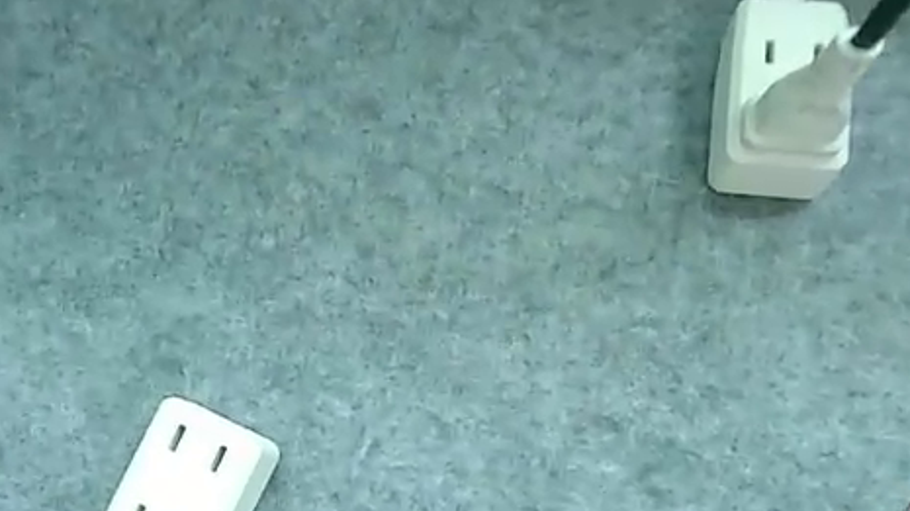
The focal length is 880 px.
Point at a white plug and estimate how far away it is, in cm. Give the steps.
Position in the image: (791, 65)
Edges: (756, 195), (816, 1)
Size in the image = sqrt((816 - 756)^2 + (195 - 1)^2) = 203 px
Actual size: about 5.4 cm
Distance from the camera = focal length * actual size / size in the image = 880 * 5.4 / 203 = 23.4 cm
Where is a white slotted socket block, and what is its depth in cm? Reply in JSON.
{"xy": [190, 490], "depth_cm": 21.8}
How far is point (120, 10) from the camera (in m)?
0.288
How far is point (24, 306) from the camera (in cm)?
26.1
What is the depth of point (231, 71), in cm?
27.6
